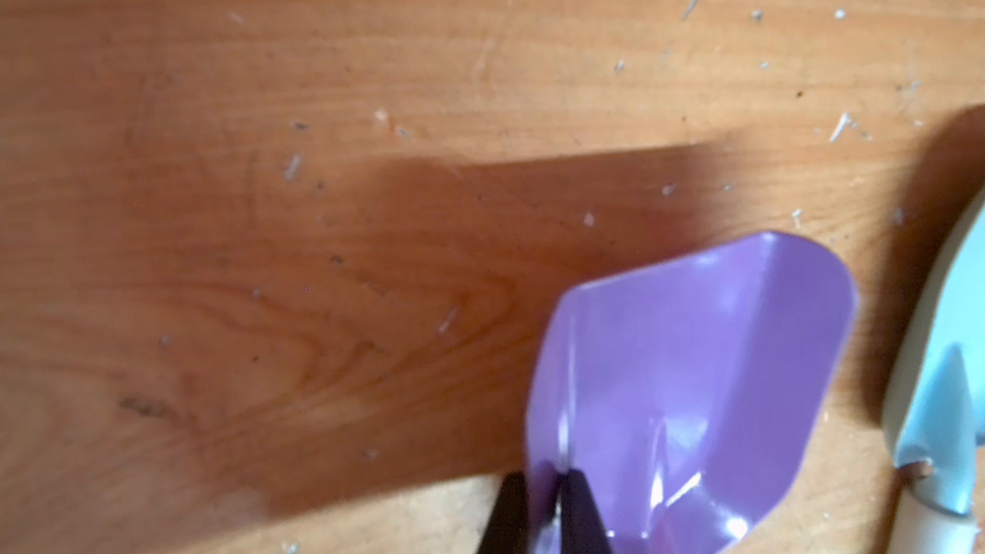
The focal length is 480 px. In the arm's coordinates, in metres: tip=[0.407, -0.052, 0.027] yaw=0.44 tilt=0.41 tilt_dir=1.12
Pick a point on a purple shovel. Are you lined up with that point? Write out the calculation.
Purple shovel: pixel (690, 375)
Where the gripper would land: (540, 494)
Error right in the image ~ 0.037 m
Error up in the image ~ 0.016 m
Image right, in the arm's axes = (cos(yaw), sin(yaw)) = (cos(0.44), sin(0.44)) = (0.905, 0.426)
Image up, in the arm's axes = (-sin(yaw), cos(yaw)) = (-0.426, 0.905)
Move = error right * image right + error up * image up = 0.037 * (0.905, 0.426) + 0.016 * (-0.426, 0.905) = (0.027, 0.030) m
Target = tip + move = (0.407, -0.052) + (0.027, 0.030) = (0.434, -0.022) m
Distance to move = sqrt(0.027**2 + 0.030**2) = 0.040 m
Lined up (within 0.02 m)? 0.040 >= 0.02, so no
